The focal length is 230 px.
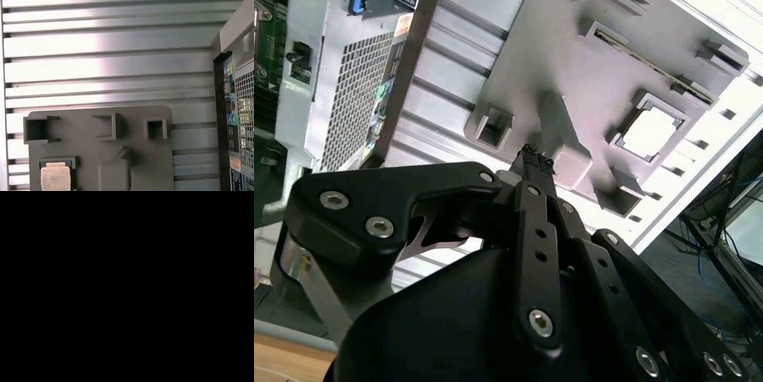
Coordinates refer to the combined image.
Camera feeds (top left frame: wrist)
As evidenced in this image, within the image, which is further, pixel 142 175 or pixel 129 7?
pixel 129 7

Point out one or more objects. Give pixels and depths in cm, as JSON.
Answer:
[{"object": "grey block", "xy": [139, 166], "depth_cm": 34.3}, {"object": "cpu", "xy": [56, 178], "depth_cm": 33.6}]

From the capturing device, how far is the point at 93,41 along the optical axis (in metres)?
0.378

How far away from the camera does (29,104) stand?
0.376 meters

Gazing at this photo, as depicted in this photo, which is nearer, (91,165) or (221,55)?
(221,55)

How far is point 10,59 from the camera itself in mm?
389

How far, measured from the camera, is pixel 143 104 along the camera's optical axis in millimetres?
360

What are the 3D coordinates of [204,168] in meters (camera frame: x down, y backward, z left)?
(0.113, -0.339, -0.120)

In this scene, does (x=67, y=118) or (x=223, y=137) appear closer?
(x=223, y=137)

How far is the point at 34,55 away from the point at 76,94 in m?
0.092

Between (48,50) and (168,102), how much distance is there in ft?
0.677

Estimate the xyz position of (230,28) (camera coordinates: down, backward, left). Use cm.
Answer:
(-7.9, -26.7, -12.2)

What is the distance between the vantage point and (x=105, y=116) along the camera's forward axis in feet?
1.078

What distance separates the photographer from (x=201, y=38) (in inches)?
14.29

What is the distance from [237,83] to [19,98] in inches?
12.77

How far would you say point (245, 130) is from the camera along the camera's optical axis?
0.870ft

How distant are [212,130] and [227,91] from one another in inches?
2.63

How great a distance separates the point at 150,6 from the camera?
14.83 inches
